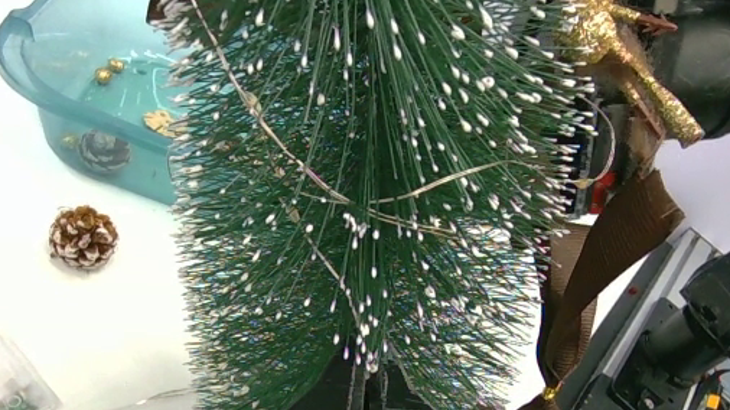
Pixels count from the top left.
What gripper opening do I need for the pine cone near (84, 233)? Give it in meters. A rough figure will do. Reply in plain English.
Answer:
roughly 0.04 metres
